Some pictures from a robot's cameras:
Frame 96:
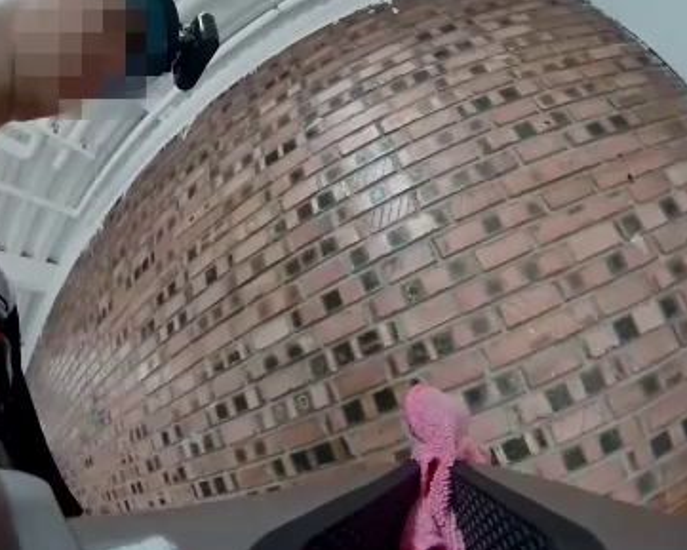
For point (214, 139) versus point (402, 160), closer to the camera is point (402, 160).
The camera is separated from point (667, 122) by 379 mm.
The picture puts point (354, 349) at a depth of 595 mm.
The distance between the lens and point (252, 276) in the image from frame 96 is 781 mm.
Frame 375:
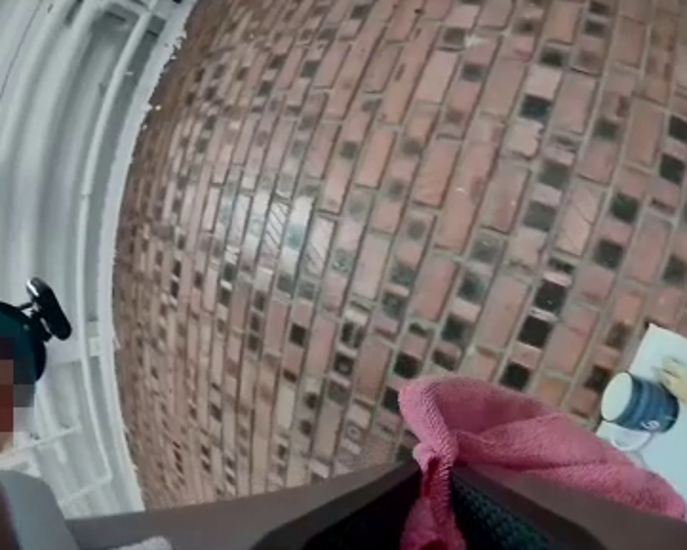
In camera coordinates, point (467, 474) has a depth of 77 mm.
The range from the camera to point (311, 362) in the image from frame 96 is 637 mm.
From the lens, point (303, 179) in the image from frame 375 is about 607 mm away.
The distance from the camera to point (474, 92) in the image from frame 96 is 628 mm.
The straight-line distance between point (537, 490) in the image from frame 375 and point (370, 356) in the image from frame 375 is 474 mm.
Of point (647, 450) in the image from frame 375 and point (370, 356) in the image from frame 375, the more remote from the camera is point (370, 356) in the image from frame 375.
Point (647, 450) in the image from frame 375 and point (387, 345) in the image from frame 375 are 460 mm apart.
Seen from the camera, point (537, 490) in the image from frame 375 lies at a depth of 58 mm.
